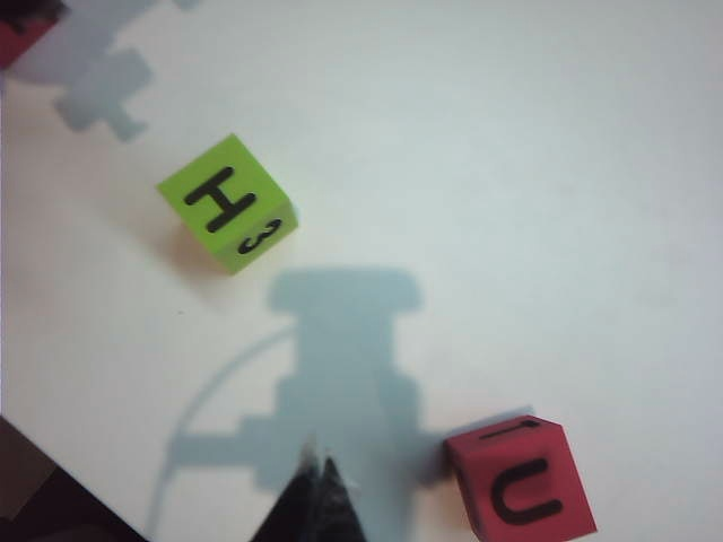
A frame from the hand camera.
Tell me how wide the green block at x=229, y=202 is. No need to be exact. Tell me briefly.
50 mm

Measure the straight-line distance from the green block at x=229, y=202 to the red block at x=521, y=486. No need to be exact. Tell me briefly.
About 202 mm, straight-line.

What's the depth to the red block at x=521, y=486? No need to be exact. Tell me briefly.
Approximately 242 mm.

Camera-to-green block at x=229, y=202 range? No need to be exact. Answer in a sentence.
It's roughly 274 mm from the lens.

